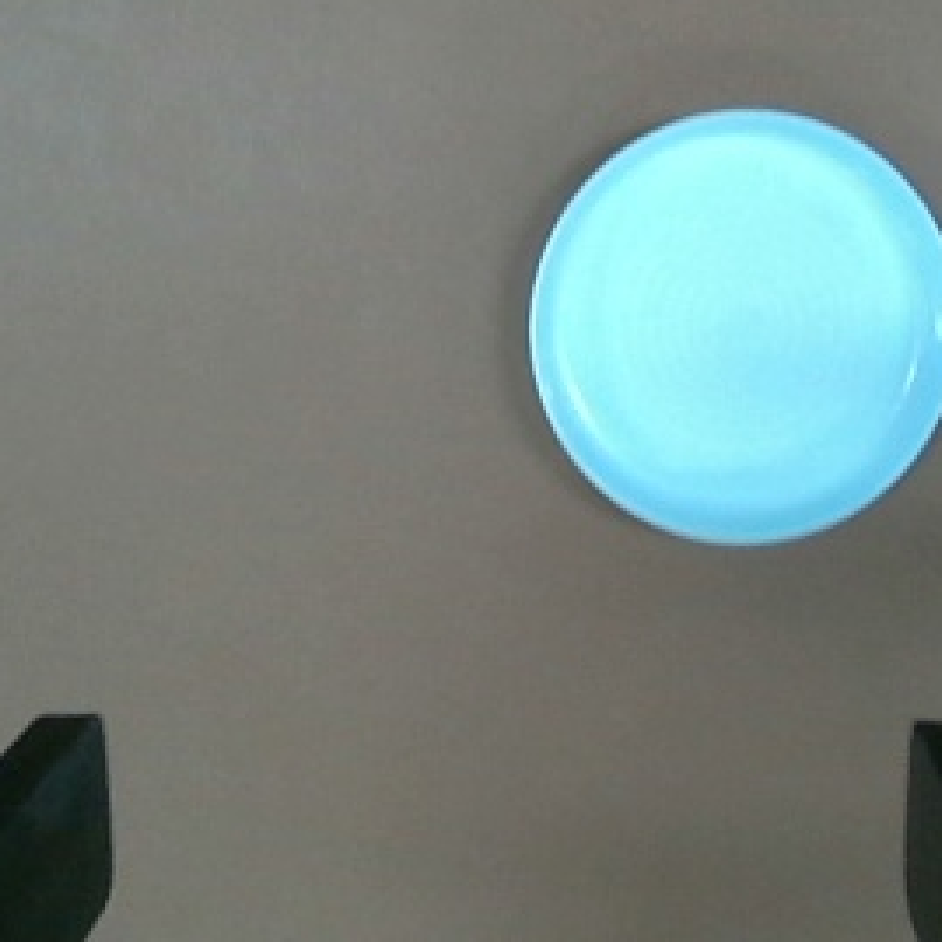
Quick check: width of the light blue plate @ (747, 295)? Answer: 188 millimetres
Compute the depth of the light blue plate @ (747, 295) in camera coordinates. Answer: 597 millimetres
